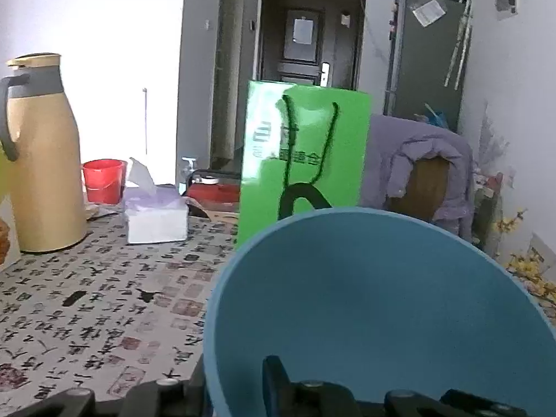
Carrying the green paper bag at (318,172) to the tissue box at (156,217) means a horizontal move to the left in the frame.
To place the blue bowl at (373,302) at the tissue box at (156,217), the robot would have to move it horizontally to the left in the image.
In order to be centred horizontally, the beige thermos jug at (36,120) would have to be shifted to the right.
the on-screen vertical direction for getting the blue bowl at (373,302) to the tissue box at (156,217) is up
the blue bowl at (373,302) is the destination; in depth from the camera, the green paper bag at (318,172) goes closer
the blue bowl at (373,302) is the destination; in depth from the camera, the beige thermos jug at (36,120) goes closer
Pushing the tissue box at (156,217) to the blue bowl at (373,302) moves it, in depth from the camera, closer
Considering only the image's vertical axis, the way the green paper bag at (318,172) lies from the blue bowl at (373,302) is up.
